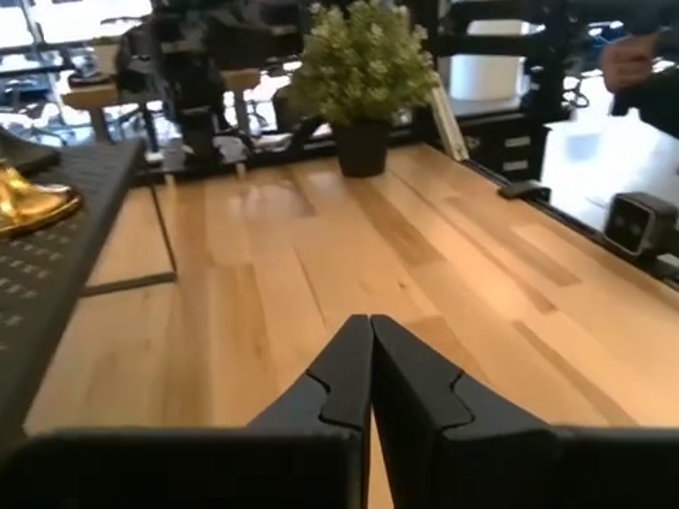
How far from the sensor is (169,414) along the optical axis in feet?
0.989

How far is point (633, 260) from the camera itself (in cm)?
41.6

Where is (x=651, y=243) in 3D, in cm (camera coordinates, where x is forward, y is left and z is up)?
(40.0, -27.0, 0.9)

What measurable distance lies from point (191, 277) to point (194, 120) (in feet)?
1.095

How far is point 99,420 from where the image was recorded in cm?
30.0

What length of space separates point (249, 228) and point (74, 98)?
1620mm

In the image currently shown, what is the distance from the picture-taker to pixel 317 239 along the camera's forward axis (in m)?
0.513

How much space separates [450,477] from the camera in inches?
2.20

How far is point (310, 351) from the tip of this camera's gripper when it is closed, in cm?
24.7

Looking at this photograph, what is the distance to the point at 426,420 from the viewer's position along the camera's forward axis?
0.064 meters

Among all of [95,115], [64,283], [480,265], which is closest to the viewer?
[64,283]

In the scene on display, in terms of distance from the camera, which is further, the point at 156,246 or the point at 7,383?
the point at 156,246

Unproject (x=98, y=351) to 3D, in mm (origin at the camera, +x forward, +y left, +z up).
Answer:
(365, 196, -79)

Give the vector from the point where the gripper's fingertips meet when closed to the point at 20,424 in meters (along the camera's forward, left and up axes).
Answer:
(0.020, 0.101, -0.030)

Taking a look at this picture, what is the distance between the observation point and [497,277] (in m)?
0.420

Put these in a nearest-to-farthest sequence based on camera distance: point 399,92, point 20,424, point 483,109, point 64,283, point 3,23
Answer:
point 20,424, point 64,283, point 399,92, point 483,109, point 3,23

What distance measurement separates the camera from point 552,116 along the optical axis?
85.7 centimetres

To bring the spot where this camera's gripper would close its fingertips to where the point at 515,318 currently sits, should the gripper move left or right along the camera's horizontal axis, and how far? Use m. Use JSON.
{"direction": "right", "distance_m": 0.132}

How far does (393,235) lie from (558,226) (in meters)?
0.176

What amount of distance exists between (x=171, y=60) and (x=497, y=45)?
0.594 meters

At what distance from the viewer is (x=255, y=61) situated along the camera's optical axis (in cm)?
56.7

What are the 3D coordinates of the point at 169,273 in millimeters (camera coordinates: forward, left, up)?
(464, 174, -20)

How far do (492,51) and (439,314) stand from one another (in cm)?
67.7

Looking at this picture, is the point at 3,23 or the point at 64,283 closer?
the point at 64,283

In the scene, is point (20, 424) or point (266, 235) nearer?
point (20, 424)

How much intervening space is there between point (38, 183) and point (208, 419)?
19.8 cm

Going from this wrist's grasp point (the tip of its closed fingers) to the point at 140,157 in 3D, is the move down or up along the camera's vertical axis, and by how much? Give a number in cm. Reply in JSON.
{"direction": "up", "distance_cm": 9.7}
